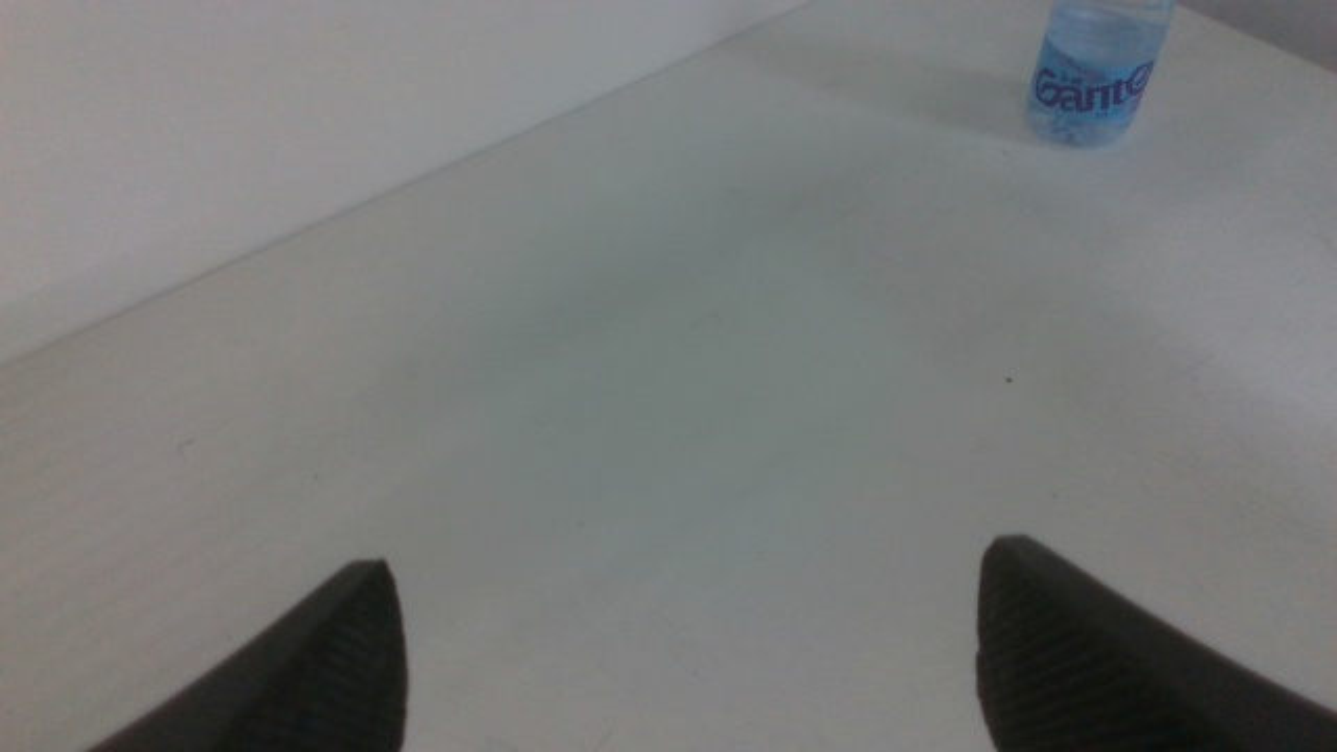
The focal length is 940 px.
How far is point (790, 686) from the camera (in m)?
0.371
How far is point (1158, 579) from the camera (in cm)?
38.8
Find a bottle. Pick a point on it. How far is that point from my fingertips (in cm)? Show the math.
Where the fingertips would meet: at (698, 622), depth: about 11.9 cm
Bottle: at (1093, 65), depth: about 51.4 cm
Ahead = object depth - fingertip depth = 51.4 - 11.9 = 39.5 cm
Right of the fingertips: about 22.6 cm
Down from the fingertips: about -19.9 cm
Total distance = sqrt(ahead^2 + right^2 + down^2) = sqrt(39.5^2 + 22.6^2 + (-19.9)^2) = 49.7 cm
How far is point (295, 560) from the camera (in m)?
0.429
